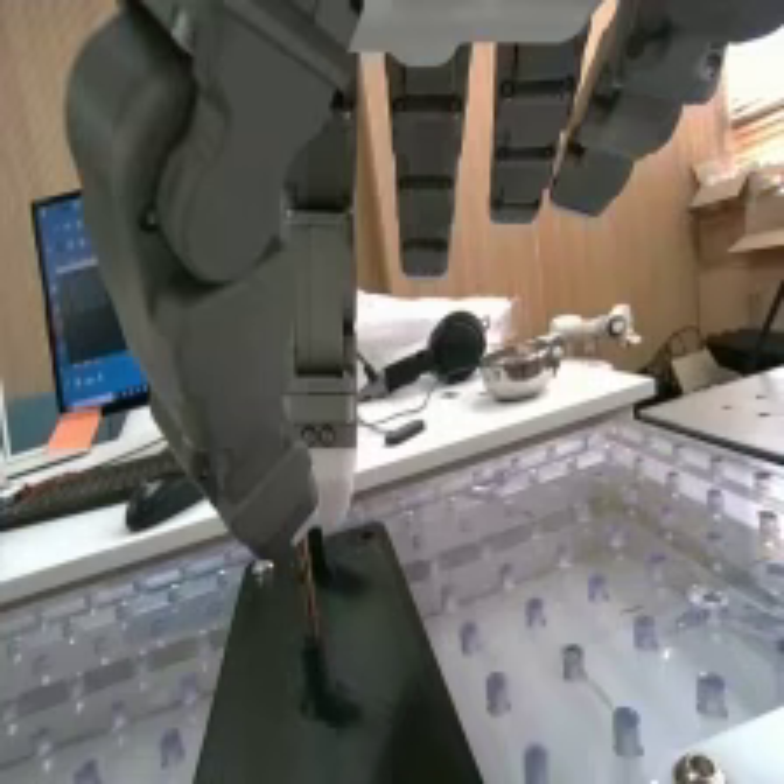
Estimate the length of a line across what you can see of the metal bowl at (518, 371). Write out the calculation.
Physical size ~ 11.4 cm
Opposite edges: (483, 380), (558, 362)
Apparent size = sqrt((558 - 483)**2 + (380 - 362)**2) = 77 px
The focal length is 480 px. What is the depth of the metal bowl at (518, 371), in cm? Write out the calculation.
Depth = focal length * physical size / apparent size = 480 * 11.4 / 77 = 71.1 cm
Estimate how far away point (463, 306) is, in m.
1.06
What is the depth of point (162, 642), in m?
0.20
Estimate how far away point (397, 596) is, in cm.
17.4
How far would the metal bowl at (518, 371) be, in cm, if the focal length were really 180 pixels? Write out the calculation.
Depth = focal length * physical size / apparent size = 180 * 11.4 / 77 = 26.6 cm
